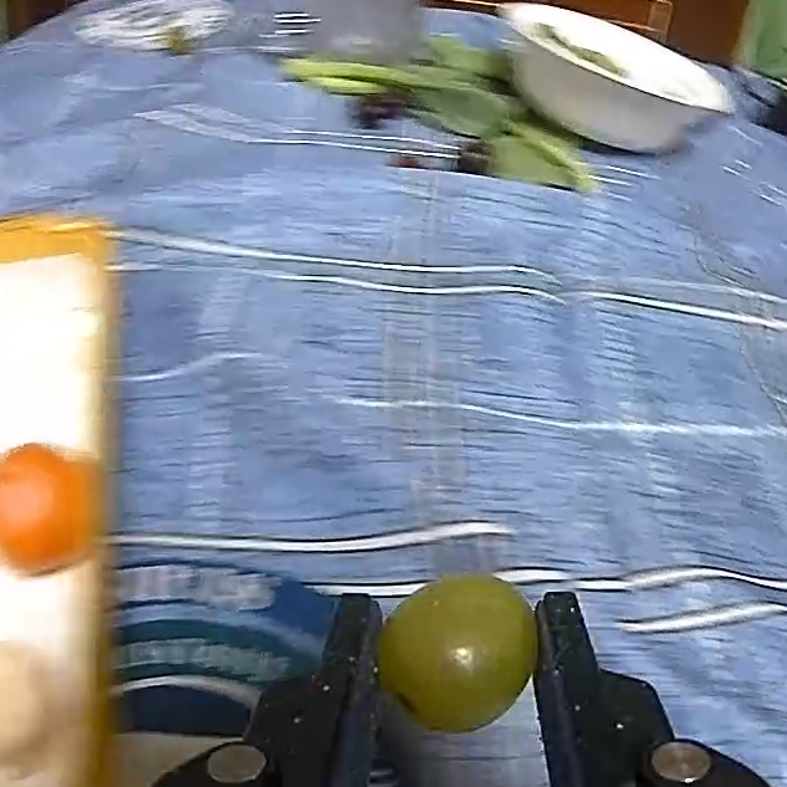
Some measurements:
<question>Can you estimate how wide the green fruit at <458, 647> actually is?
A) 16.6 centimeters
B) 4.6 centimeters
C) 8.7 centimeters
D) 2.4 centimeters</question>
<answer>D)</answer>
